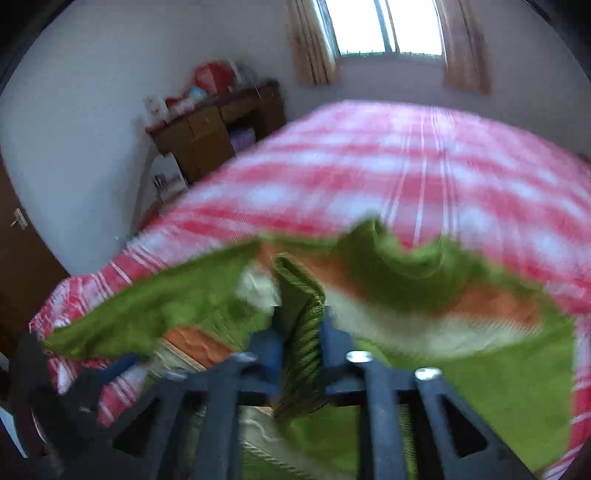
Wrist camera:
Is the spot at (365,230) out past 30 centimetres from the camera?
No.

Tell me which of the spot at (330,282) and the spot at (326,135) sits nearer to the lens.
The spot at (330,282).

How far apart are the spot at (261,70) and the spot at (229,186) in real space, point to point?
211.9 centimetres.

